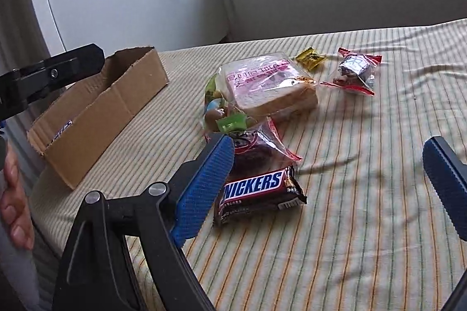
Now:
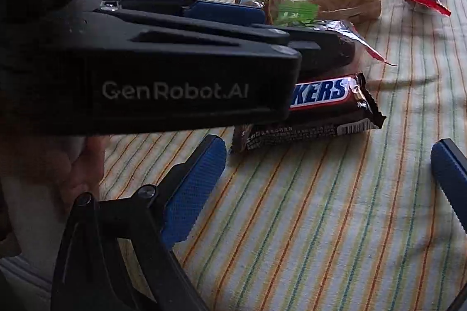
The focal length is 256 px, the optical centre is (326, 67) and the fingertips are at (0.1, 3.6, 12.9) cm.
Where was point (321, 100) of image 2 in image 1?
[264, 189]
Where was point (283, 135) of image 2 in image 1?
[243, 213]
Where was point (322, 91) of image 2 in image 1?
[264, 183]
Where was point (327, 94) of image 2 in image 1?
[268, 184]
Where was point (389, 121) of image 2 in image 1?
[317, 197]
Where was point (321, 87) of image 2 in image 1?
[264, 179]
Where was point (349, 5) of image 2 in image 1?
[287, 105]
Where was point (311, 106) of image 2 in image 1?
[257, 194]
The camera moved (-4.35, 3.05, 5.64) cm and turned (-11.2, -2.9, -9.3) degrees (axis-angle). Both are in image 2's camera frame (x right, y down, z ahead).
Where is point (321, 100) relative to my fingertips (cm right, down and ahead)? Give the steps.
In image 1: (264, 189)
Lens distortion: too large to triangulate
Depth by eye ≈ 12.0 cm
Right of the camera = (x - centre x) · depth / focal length = (321 - 326) · 12.0 / 256 = -0.2 cm
Down from the camera = (y - centre y) · depth / focal length = (100 - 67) · 12.0 / 256 = 1.5 cm
Offset = (right, down, depth) - fingertips = (-0.2, 1.5, 12.0) - (0.1, 3.6, 12.9) = (-0.3, -2.1, -0.9) cm
Between the fingers? no
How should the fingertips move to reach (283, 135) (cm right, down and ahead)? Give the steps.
In image 1: (243, 213)
Lens distortion: too large to triangulate
Depth by eye ≈ 11.9 cm
Right of the camera ≈ -2.1 cm
Down from the camera ≈ 3.3 cm
Offset = (right, down, depth) - fingertips = (-2.1, 3.3, 11.9) - (0.1, 3.6, 12.9) = (-2.2, -0.3, -1.0) cm
Between the fingers? maybe
